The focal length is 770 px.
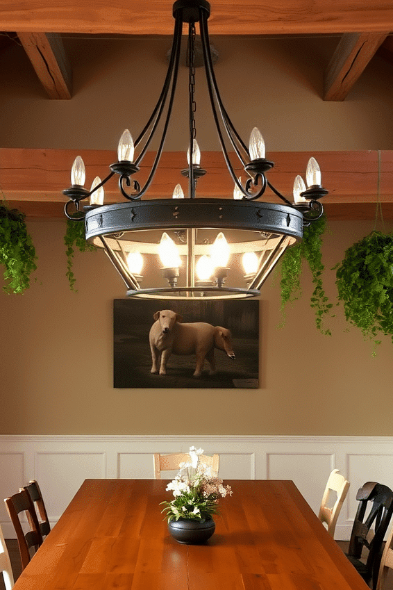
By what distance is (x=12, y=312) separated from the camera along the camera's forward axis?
653 centimetres

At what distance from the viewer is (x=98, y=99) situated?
645cm

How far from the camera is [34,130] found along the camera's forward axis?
21.1 ft

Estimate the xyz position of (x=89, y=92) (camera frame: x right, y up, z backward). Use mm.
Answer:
(-878, 1648, -6463)

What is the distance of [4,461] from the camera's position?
644 cm

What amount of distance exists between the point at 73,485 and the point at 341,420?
235 centimetres

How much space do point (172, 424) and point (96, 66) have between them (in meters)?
3.02

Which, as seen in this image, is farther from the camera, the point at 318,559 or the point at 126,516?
the point at 126,516

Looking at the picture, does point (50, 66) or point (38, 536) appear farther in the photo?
point (50, 66)

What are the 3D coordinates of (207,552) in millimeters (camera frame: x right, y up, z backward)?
(47, -1054, -3089)

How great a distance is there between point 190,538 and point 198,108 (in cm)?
419

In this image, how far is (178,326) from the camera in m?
6.43

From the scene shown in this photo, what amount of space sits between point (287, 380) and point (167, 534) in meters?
3.27

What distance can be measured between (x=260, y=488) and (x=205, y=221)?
9.43ft

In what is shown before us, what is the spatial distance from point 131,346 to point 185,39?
2440mm

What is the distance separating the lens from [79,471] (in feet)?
21.2

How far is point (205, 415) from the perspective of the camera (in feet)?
21.3

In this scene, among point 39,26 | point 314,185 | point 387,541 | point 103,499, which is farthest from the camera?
point 103,499

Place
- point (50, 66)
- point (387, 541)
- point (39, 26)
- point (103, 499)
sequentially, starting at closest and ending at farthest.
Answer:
1. point (39, 26)
2. point (387, 541)
3. point (103, 499)
4. point (50, 66)

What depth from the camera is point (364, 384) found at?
6.52 metres

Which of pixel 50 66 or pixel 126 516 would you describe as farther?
pixel 50 66

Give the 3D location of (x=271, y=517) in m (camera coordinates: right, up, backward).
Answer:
(0.37, -1.10, -3.76)

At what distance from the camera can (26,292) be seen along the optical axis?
6.51m
